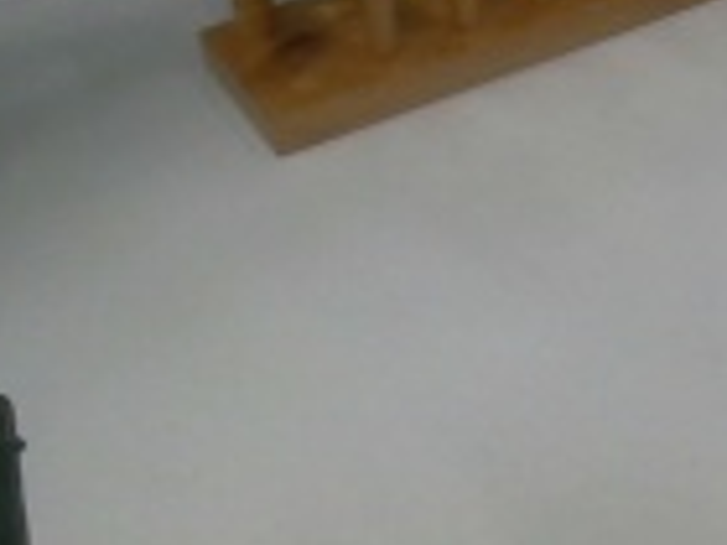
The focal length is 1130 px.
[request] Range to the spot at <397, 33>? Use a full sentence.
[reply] The camera is separated from the spot at <397, 33> by 37.8 centimeters.
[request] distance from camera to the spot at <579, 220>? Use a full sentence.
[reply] In this image, the depth of the spot at <579, 220> is roughly 32.2 centimeters.
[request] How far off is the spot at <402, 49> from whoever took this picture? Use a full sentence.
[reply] The camera sees the spot at <402, 49> at a depth of 38.0 centimeters.
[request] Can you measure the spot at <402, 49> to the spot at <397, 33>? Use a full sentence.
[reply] The actual distance between the spot at <402, 49> and the spot at <397, 33> is close to 0.6 centimeters.
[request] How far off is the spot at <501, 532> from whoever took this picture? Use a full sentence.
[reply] The z-distance from the camera to the spot at <501, 532> is 24.3 centimeters.
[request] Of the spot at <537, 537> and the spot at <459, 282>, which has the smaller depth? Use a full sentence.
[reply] The nearer to the camera, of the spot at <537, 537> and the spot at <459, 282>, is the spot at <537, 537>.
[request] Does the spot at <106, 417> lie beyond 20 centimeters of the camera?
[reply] Yep.
